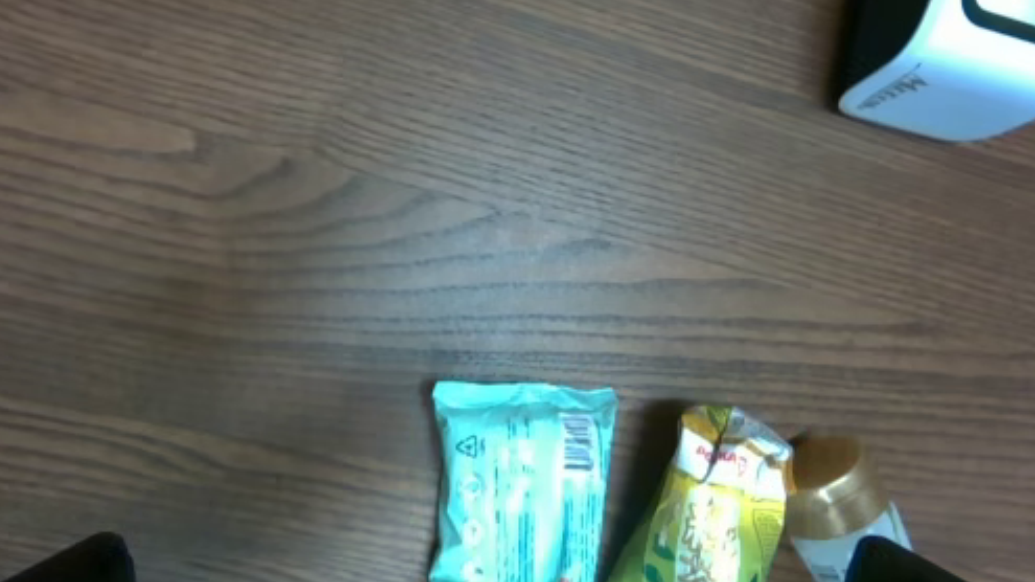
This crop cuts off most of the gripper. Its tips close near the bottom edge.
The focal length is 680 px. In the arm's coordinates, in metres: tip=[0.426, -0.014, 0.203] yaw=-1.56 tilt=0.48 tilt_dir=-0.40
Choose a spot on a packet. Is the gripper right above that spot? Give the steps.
Packet: pixel (525, 432)
Going straight down, the gripper lands at: (381, 402)
Offset right in the image ≈ 0.059 m
Offset up in the image ≈ -0.011 m
Image right, in the arm's axes = (cos(yaw), sin(yaw)) = (cos(-1.56), sin(-1.56)) = (0.011, -1.000)
Image up, in the arm's axes = (-sin(yaw), cos(yaw)) = (1.000, 0.011)
Move = offset right × image right + offset up × image up = 0.059 × (0.011, -1.000) + (-0.011) × (1.000, 0.011) = (-0.010, -0.059) m
Goal = tip + move = (0.426, -0.014) + (-0.010, -0.059) = (0.416, -0.073) m
Length of the move = √((-0.010)² + (-0.059)²) = 0.060 m
Lined up (within 0.02 m)? 0.060 ≥ 0.02, so no
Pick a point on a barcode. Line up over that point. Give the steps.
Barcode: pixel (576, 423)
Going straight down, the gripper lands at: (381, 402)
Offset right in the image ≈ 0.082 m
Offset up in the image ≈ -0.008 m
Image right, in the arm's axes = (cos(yaw), sin(yaw)) = (cos(-1.56), sin(-1.56)) = (0.011, -1.000)
Image up, in the arm's axes = (-sin(yaw), cos(yaw)) = (1.000, 0.011)
Move = offset right × image right + offset up × image up = 0.082 × (0.011, -1.000) + (-0.008) × (1.000, 0.011) = (-0.007, -0.082) m
Goal = tip + move = (0.426, -0.014) + (-0.007, -0.082) = (0.419, -0.096) m
Length of the move = √((-0.007)² + (-0.082)²) = 0.082 m
Lined up before the move (within 0.02 m)? 0.082 ≥ 0.02, so no
